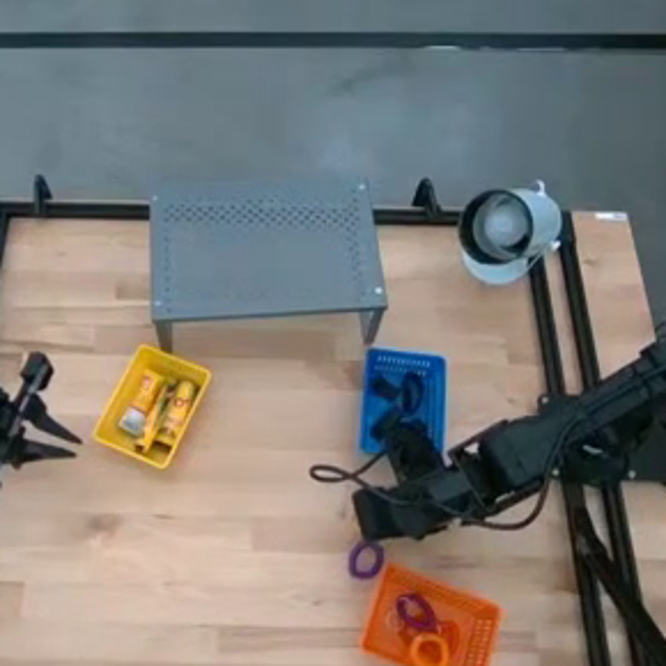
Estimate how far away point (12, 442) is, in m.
0.834
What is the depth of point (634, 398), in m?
0.695
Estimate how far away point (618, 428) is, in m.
0.891
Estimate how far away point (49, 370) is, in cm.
92.4
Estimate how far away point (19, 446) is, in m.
0.839
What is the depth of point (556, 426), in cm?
74.3
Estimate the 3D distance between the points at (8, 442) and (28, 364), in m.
0.096
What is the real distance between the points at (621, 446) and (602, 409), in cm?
24.4
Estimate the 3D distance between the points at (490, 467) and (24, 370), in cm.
54.0
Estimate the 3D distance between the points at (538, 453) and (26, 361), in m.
0.581
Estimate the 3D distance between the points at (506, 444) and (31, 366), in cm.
54.4
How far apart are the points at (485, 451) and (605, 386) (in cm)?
13.9
